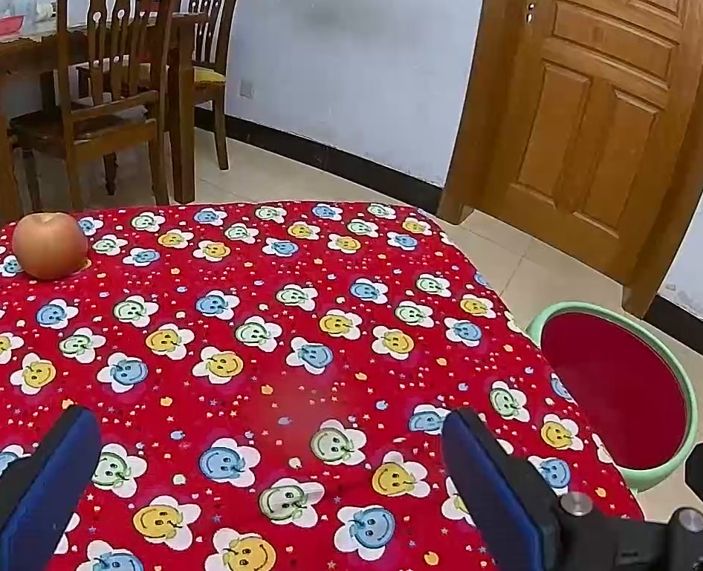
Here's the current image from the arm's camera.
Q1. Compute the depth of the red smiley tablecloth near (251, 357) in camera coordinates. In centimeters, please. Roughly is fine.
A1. about 34 centimeters

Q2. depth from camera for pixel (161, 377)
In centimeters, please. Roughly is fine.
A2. about 31 centimeters

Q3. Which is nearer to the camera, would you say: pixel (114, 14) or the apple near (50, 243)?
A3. the apple near (50, 243)

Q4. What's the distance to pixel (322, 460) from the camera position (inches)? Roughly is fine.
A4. about 11 inches

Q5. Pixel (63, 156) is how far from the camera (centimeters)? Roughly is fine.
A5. about 105 centimeters

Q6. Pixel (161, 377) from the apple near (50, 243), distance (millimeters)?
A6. about 182 millimeters

